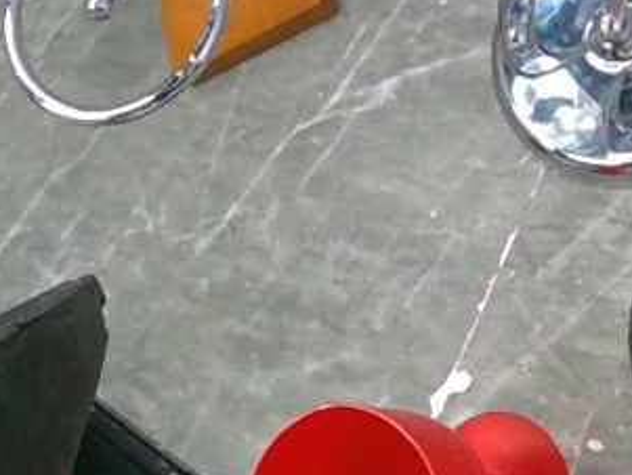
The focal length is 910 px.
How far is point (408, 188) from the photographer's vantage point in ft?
1.723

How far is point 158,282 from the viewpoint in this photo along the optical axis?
0.617 m

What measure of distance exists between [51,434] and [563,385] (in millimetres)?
368

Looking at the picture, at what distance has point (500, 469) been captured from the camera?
1.477 feet

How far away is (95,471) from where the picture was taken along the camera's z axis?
60.7 centimetres

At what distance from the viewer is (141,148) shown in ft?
2.113

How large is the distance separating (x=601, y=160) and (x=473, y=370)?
0.131 meters

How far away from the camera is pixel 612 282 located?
0.453 meters

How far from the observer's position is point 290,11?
1.857 ft

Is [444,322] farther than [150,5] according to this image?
No

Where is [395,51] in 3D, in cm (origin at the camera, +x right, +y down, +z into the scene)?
(4.9, -11.2, 54.3)

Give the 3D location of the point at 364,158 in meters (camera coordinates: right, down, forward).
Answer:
(0.030, -0.047, 0.544)

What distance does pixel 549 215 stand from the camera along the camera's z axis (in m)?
0.476

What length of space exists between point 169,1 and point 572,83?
296 millimetres

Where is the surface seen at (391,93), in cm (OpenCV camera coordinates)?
(4.6, -8.6, 54.0)

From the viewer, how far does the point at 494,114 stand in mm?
502

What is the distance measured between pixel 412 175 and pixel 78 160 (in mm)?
274

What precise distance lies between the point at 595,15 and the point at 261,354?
278 millimetres

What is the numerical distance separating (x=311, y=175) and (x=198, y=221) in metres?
0.091
